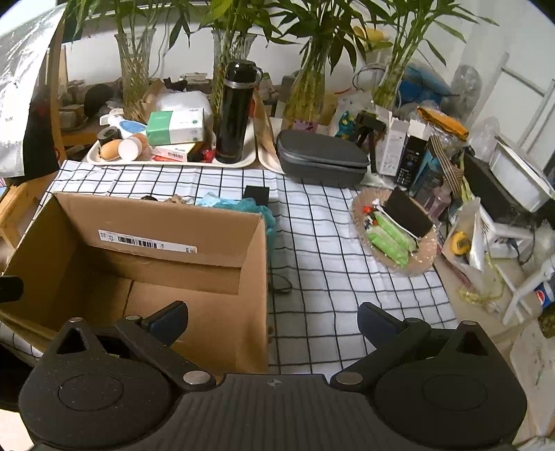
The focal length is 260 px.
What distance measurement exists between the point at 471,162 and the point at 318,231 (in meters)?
0.480

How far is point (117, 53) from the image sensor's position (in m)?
0.793

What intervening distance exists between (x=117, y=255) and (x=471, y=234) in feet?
2.376

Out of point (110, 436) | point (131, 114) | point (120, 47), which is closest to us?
point (110, 436)

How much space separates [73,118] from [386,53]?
4.477 ft

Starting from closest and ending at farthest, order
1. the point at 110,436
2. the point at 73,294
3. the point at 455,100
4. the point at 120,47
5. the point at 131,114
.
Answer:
the point at 110,436 → the point at 73,294 → the point at 120,47 → the point at 131,114 → the point at 455,100

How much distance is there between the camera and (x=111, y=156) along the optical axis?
1.649ft

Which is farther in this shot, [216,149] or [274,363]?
[216,149]

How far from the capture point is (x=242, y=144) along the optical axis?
570 mm

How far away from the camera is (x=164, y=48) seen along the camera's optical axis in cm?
85.5

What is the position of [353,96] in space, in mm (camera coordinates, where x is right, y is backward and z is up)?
(245, -686, 447)

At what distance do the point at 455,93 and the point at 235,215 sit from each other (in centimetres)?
129.8

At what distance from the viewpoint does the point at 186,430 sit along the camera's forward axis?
3.8 cm

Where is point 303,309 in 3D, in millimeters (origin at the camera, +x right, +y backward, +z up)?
(43, -381, -101)

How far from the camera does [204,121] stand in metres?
0.573

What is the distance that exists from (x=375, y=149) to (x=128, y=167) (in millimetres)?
639

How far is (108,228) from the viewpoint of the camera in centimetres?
26.1

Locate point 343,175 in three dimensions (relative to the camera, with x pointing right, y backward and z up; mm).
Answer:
(154, -556, 147)

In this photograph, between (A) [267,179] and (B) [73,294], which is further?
(A) [267,179]

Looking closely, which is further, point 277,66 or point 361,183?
point 277,66

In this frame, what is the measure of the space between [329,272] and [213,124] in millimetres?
449

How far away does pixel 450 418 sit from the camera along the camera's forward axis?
0.036m

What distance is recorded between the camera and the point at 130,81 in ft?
1.693
